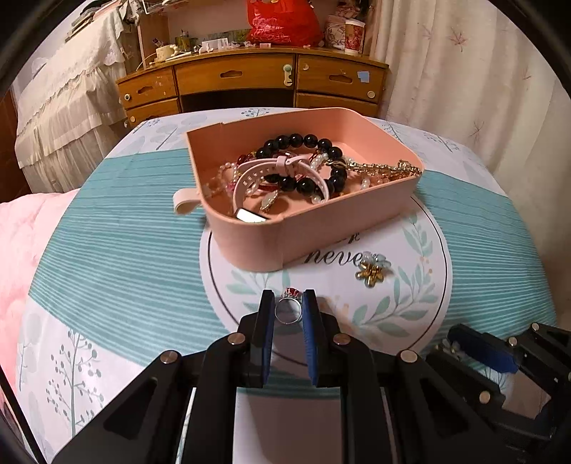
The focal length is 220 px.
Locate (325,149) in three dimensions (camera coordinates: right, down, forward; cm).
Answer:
(4.1, -9.3, 20.5)

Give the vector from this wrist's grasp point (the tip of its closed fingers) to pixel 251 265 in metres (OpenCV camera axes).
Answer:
(-0.020, -0.020, 0.003)

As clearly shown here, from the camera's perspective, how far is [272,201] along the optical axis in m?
0.166

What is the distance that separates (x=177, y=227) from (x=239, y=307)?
8.6 cm

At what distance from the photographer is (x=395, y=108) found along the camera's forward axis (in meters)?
0.582

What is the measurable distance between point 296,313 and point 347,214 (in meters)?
0.067

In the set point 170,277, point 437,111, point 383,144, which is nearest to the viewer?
point 170,277

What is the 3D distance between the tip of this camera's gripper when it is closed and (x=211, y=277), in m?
0.050

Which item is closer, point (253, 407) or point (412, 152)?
point (253, 407)

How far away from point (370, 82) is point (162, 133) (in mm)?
760

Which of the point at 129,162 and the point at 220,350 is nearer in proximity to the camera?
the point at 220,350

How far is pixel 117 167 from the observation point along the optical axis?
0.722 ft

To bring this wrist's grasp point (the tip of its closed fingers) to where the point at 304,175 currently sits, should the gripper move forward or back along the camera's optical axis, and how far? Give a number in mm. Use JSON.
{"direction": "forward", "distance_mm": 34}

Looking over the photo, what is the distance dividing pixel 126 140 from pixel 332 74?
2.372 feet

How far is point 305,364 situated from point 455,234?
18.0cm

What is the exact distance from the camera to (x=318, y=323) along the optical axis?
9.0 cm

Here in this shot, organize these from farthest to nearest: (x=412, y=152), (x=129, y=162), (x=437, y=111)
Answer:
1. (x=437, y=111)
2. (x=129, y=162)
3. (x=412, y=152)

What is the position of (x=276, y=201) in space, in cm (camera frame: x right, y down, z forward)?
(-0.7, -3.3, 17.4)

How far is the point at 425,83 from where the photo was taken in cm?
36.8

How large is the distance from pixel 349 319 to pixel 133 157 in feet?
1.025

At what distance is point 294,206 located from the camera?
0.566 ft

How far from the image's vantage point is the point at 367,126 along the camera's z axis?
0.193 meters

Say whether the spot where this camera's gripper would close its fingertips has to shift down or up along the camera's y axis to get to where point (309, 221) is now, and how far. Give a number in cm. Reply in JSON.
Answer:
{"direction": "up", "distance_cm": 4.6}

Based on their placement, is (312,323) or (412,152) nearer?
(312,323)

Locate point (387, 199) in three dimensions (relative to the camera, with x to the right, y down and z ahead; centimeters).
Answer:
(7.2, -3.0, 14.0)

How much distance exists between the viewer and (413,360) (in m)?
0.061

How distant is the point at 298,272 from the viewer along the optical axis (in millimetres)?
142
